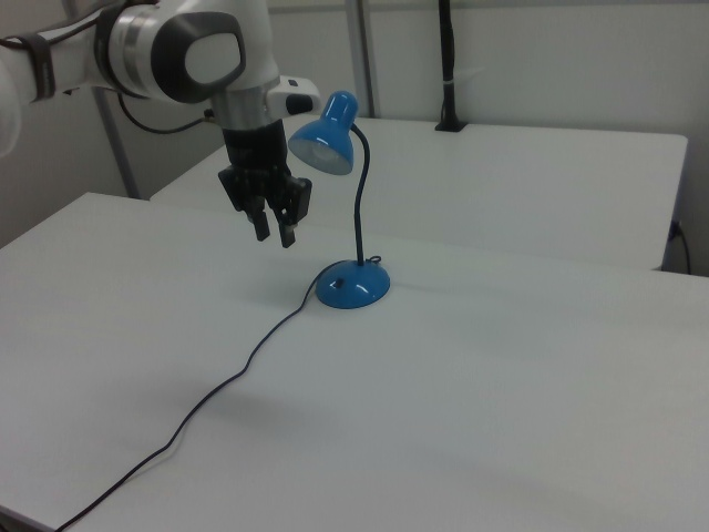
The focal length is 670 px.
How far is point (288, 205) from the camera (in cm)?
88.6
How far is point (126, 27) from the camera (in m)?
0.69
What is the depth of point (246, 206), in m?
0.91
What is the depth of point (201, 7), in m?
0.69
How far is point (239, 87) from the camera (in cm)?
76.2
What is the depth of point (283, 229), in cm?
89.0
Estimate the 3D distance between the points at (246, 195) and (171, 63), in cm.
24.3
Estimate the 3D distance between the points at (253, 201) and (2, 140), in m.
0.36
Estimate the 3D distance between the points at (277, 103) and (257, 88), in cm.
3.1
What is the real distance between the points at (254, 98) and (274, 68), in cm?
4.5
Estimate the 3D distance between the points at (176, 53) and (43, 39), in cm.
14.1
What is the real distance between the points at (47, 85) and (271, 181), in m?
0.28
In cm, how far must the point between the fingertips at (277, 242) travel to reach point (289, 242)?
3.1
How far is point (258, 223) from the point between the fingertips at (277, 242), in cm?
3.7
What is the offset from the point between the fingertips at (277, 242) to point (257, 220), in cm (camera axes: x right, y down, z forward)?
-2.5, -3.0, -1.4
